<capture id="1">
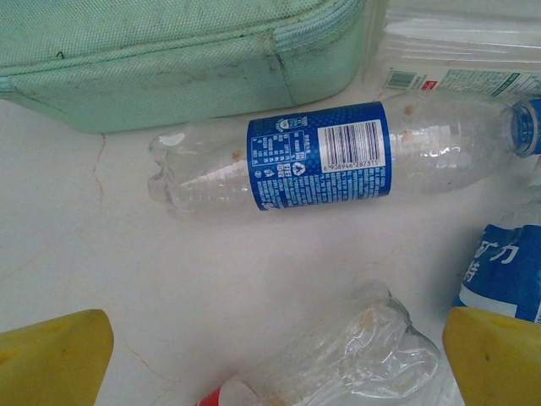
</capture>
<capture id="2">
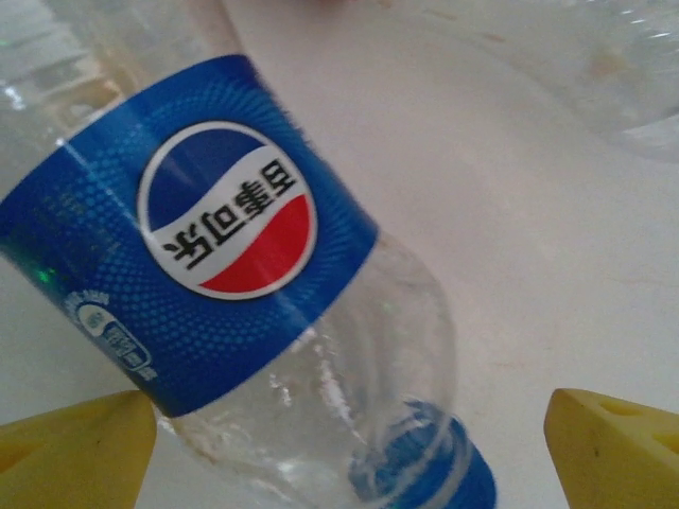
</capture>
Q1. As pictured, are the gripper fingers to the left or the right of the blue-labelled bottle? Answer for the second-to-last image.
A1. left

